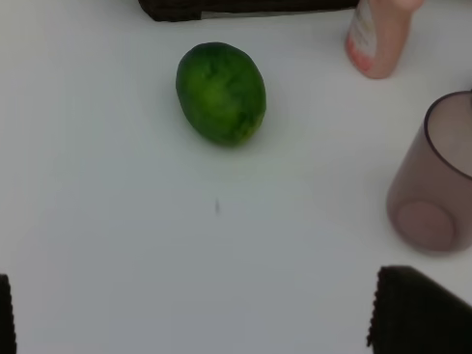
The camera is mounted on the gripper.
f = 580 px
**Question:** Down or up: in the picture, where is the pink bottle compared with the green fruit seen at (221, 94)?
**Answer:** Up.

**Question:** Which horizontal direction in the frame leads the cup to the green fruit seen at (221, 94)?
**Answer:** Left.

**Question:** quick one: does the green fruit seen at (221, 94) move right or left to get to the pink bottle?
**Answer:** Right.

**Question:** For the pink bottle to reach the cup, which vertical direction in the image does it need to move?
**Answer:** Down.

